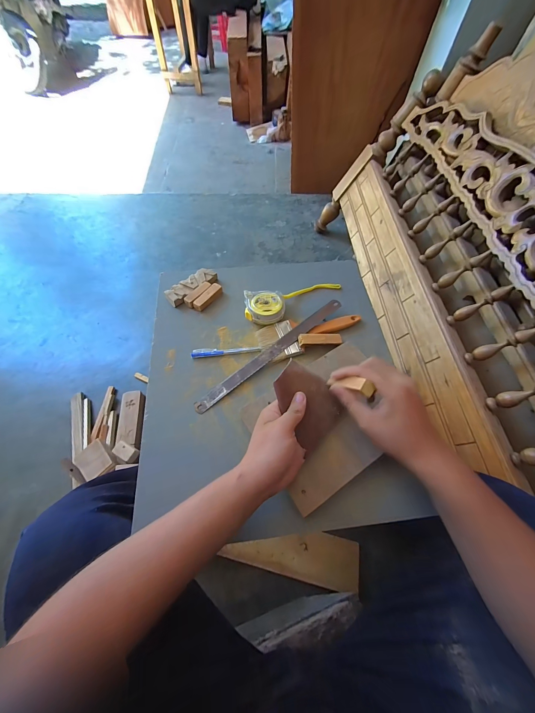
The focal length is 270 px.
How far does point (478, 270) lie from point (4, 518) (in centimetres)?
146.1

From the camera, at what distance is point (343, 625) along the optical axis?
476mm

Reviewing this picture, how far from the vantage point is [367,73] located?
1.10 m

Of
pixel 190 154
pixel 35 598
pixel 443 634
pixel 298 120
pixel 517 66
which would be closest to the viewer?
pixel 35 598

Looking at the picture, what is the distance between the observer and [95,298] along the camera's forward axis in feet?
3.65

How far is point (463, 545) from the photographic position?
0.29 m

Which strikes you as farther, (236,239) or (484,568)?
(236,239)

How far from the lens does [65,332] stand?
1.01m

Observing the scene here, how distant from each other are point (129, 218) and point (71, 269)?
0.40 metres

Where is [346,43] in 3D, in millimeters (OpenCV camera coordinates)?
(305, -1216, 1031)

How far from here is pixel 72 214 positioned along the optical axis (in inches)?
53.97

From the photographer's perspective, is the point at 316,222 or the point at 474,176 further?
the point at 316,222

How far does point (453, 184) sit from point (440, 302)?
0.34m

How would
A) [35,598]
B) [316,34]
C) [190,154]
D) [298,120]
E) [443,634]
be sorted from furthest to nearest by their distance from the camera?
[190,154] > [298,120] > [316,34] > [443,634] > [35,598]

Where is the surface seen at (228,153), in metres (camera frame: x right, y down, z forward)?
(-0.297, -1.555, 2.036)

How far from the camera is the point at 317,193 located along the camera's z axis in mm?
1537

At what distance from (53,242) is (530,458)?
1.87m

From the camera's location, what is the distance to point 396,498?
1.123 ft

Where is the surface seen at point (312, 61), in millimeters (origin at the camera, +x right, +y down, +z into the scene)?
(175, -1154, 1040)

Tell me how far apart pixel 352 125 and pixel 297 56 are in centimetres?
37.6

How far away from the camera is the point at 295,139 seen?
130.5cm

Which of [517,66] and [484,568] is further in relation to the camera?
[517,66]

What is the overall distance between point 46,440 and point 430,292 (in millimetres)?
1241
